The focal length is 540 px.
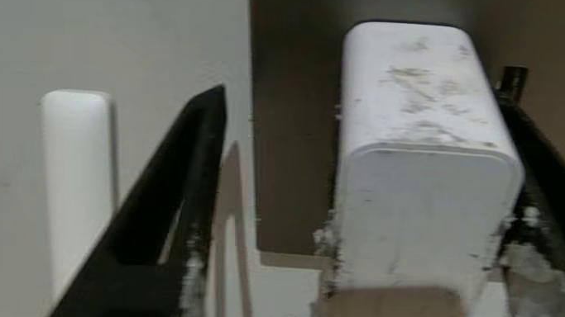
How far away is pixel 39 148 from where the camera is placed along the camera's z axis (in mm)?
155

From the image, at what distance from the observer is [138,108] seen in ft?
0.471

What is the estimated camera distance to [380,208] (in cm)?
9.0

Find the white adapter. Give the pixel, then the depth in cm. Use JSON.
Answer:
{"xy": [425, 169], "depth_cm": 8.5}

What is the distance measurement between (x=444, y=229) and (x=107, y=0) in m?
0.091

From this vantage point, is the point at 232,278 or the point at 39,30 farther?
the point at 232,278

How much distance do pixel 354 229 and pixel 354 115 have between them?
20mm

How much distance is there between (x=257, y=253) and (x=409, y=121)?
96mm

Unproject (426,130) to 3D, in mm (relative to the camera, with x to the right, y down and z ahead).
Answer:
(23, -5, 86)

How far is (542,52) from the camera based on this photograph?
0.368 ft

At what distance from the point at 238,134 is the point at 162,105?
21mm

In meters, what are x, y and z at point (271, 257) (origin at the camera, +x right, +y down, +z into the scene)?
(-0.004, 0.031, 0.172)

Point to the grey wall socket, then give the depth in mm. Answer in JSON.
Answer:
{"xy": [302, 112], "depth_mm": 127}

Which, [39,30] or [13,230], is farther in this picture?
[13,230]

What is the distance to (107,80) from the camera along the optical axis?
5.46 inches

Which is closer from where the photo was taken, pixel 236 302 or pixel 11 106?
pixel 11 106

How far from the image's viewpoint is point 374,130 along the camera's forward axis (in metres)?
0.086

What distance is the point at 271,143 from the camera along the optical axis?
133 mm

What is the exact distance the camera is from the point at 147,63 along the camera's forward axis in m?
0.134
